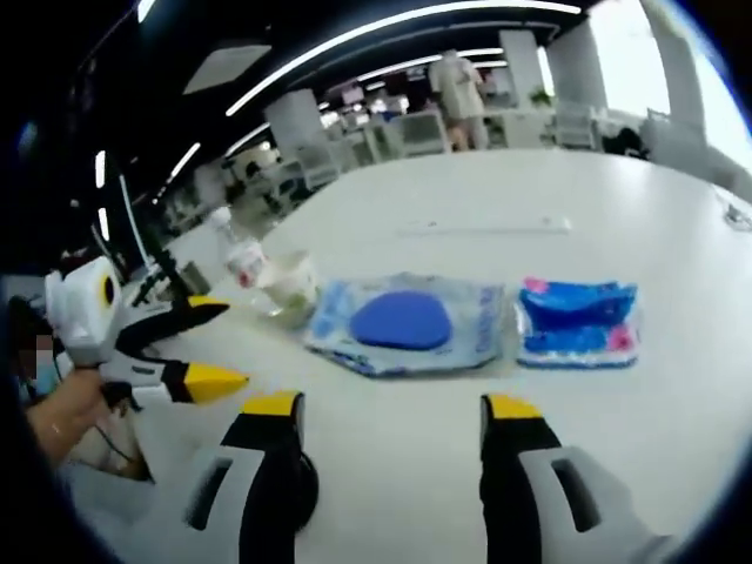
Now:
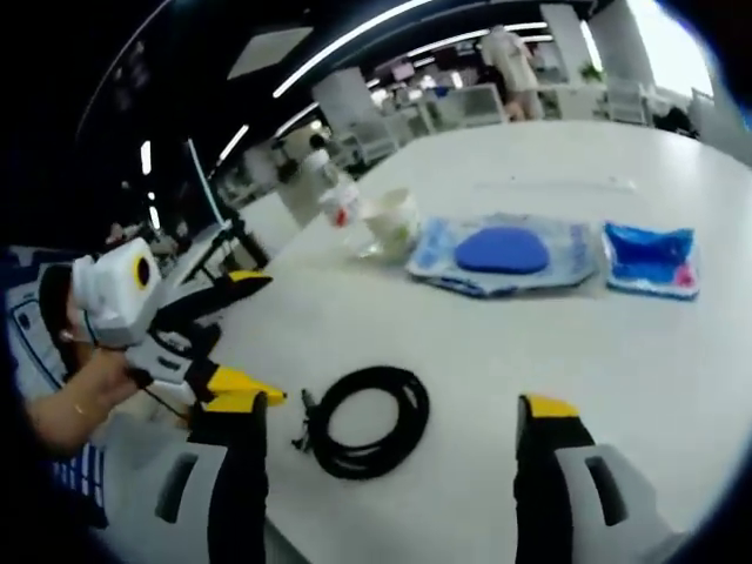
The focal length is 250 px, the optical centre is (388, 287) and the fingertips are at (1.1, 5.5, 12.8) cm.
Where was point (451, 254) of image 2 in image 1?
[347, 324]
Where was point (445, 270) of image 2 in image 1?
[339, 343]
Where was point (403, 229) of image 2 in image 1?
[299, 296]
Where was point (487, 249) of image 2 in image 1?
[384, 320]
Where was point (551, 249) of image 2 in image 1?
[455, 320]
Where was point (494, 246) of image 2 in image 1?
[392, 315]
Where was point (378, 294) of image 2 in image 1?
[279, 362]
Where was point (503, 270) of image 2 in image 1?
[399, 346]
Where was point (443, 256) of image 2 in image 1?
[339, 326]
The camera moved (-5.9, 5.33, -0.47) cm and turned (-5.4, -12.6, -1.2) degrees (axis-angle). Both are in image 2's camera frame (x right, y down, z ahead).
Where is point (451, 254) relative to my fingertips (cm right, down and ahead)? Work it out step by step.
Match in image 1: (347, 324)
Lens distortion: small
Corrected for the turn = (347, 324) rotated by (5.4, 12.6, 1.2) degrees = (402, 300)
Shift in x = 402 - 451 = -49 px
Pixels from centre = 402 - 388 = 14 px
Depth = (focal length * move right - pixels from centre * move ahead) / shift = (250 * (-5.9) - 14 * (-0.47)) / (-49) = (-1475 - (-6.58)) / (-49) = -1468.42 / (-49) = 30.0 cm
Right of the camera: about 7.8 cm
Down from the camera: about -4.1 cm
From the fingertips = (right, down, depth) - fingertips = (7.8, -4.1, 30.0) - (1.1, 5.5, 12.8) = (6.7, -9.6, 17.2) cm
Between the fingers? no
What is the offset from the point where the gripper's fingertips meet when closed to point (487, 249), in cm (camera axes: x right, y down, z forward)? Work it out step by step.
Match in image 1: (384, 320)
Lens distortion: too large to triangulate
Estimated depth: about 26.6 cm
Right of the camera: about 11.2 cm
Down from the camera: about -4.3 cm
From the fingertips = (right, down, depth) - fingertips = (11.2, -4.3, 26.6) - (1.1, 5.5, 12.8) = (10.1, -9.8, 13.8) cm
Between the fingers? no
